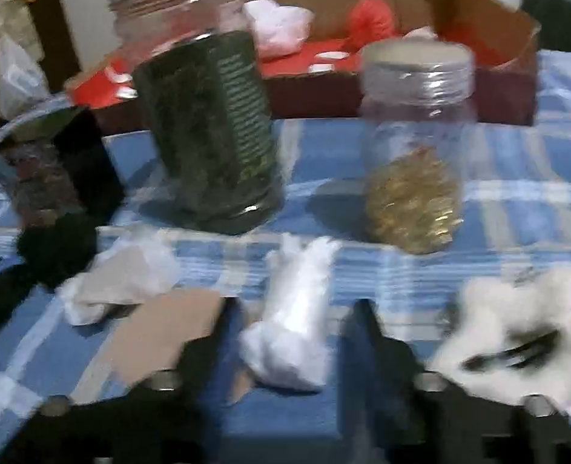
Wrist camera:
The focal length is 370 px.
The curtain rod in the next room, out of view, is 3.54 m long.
Which sits in front relative to the camera, the surface at (21,2) or the spot at (539,346)? the spot at (539,346)
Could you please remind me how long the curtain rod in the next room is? It is 3.54 m long.
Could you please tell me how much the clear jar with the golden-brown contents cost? I can't tell its price from the photo.
What distance is the surface at (511,386) from the camera at, in metres? approx. 0.084 metres
What's the extra depth of the surface at (565,23) beyond the surface at (309,252), in metres? approx. 0.526 metres
Can you measure the surface at (408,323) to the spot at (539,346), in metres? approx. 0.047 metres
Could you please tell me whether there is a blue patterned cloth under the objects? Yes, there is.
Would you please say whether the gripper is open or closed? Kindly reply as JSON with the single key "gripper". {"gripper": "closed"}
